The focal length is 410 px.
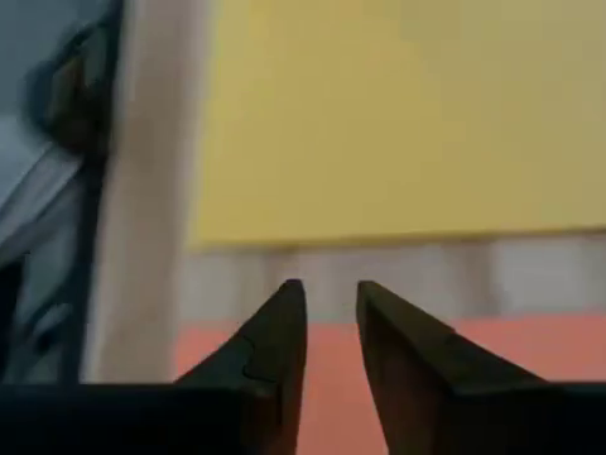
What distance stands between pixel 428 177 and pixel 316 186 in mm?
61

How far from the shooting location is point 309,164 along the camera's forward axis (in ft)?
0.763

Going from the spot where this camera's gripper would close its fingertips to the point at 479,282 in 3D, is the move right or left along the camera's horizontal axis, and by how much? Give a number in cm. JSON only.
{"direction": "right", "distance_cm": 7.6}

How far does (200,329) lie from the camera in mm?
205

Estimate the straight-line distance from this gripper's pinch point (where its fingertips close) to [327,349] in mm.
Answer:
94

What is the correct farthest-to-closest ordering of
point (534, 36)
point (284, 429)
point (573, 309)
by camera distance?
point (534, 36) > point (573, 309) > point (284, 429)

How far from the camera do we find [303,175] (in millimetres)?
230

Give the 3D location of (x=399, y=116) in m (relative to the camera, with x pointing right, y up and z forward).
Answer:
(0.056, 0.064, 0.238)

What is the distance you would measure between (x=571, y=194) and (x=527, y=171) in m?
0.023

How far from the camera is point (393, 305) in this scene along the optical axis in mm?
87

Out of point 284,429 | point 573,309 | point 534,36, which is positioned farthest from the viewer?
point 534,36

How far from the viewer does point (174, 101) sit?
10.37 inches

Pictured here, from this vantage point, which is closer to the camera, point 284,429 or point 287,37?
point 284,429

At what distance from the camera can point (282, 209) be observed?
0.223 m

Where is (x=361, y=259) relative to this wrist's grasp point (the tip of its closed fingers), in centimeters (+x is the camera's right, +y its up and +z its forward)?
(2.1, 0.3, 9.9)

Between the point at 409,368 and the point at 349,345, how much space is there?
0.126 m

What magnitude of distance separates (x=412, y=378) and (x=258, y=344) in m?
0.027

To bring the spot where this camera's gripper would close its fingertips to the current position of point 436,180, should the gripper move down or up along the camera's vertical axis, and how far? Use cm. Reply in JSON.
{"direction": "up", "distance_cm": 4.4}

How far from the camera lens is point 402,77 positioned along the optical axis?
249 mm

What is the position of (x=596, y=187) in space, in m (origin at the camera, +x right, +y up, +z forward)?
(0.148, 0.020, 0.207)

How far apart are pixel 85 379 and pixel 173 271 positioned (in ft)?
0.229

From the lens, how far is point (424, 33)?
0.854 ft

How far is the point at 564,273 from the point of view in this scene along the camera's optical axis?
0.195 meters

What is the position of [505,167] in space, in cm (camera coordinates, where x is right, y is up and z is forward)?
(10.7, 3.2, 21.8)

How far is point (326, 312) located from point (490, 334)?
76mm

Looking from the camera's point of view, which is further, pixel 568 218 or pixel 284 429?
pixel 568 218
